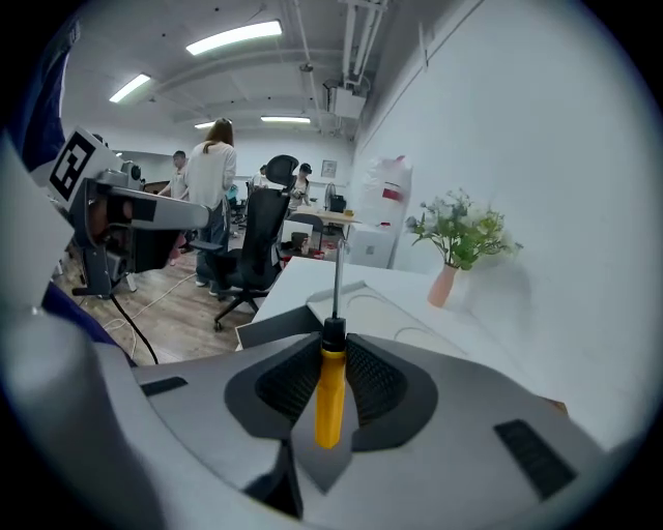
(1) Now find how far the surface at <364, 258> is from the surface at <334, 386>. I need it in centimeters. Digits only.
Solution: 103.3
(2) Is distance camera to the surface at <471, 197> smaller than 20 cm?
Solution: No
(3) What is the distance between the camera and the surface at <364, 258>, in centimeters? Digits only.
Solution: 110.3
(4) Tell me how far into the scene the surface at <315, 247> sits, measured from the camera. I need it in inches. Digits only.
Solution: 70.4
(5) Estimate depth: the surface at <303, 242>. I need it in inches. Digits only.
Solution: 66.9
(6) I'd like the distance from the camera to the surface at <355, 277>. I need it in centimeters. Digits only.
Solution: 54.6
